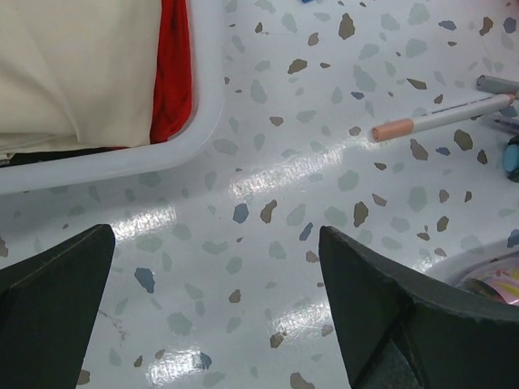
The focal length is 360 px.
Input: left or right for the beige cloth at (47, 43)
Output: Left
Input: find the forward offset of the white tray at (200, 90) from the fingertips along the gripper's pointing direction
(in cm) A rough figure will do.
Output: 8 cm
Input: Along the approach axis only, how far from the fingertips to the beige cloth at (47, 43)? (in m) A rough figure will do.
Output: 0.07 m
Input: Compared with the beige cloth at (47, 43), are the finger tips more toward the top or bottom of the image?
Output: Bottom
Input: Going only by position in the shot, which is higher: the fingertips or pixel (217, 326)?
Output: The fingertips
